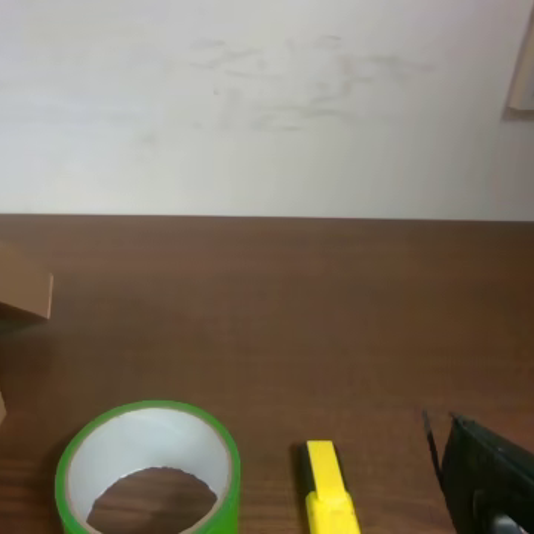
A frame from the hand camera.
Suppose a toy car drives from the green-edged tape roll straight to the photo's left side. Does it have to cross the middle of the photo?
no
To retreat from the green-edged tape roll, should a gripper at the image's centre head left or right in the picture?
right
